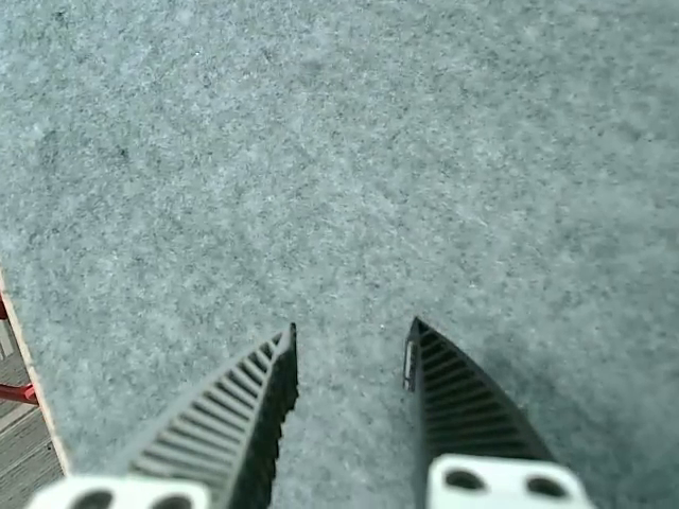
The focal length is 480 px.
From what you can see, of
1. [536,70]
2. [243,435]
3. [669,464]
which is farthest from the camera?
[536,70]

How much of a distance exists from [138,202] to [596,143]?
0.584 ft

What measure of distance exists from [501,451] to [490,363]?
0.275 feet

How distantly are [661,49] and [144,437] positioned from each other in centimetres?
20.8

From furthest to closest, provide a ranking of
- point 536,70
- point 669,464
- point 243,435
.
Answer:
1. point 536,70
2. point 669,464
3. point 243,435

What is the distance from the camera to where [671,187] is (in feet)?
0.54

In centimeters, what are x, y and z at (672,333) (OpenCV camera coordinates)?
(11.0, 2.7, 15.4)

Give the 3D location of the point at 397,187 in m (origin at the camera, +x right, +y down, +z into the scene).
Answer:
(0.026, -0.023, 0.182)

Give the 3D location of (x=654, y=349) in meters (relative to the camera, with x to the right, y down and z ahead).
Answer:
(0.104, 0.032, 0.154)

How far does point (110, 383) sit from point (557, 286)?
6.55 inches

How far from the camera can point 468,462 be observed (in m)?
0.08

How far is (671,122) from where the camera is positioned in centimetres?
17.0

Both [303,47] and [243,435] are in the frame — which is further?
[303,47]

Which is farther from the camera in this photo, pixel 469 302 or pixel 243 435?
pixel 469 302

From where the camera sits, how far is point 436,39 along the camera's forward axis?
191 mm

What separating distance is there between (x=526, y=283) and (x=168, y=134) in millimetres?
154

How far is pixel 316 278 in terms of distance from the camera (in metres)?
0.18

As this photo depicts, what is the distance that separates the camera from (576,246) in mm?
166

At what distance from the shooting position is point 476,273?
170mm

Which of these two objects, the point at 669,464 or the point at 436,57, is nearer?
the point at 669,464

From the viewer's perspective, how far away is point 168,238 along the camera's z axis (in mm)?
195

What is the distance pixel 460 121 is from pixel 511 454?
0.13 metres

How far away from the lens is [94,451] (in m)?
0.18
